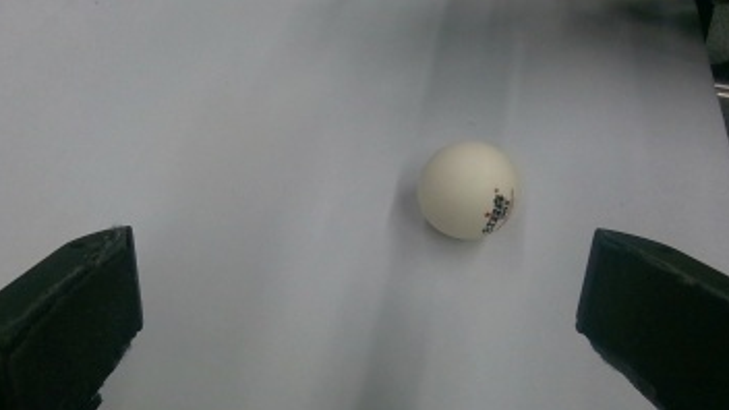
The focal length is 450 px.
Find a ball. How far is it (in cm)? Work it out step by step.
Location: (469, 189)
Opposite edges: (417, 190), (516, 190)
Apparent span = 516 - 417 = 99 px
True span ≈ 3.7 cm
Depth = focal length × true span / apparent span = 450 × 3.7 / 99 = 16.8 cm
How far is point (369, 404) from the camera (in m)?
0.17
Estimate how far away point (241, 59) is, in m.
0.27
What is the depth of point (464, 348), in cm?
17.4
